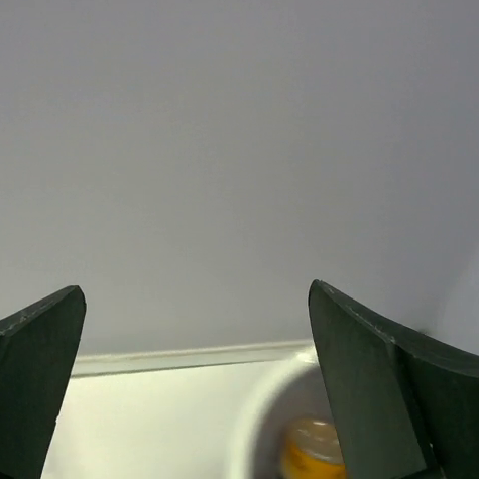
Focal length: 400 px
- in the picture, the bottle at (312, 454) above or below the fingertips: Below
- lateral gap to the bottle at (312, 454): Right by 3.7 in
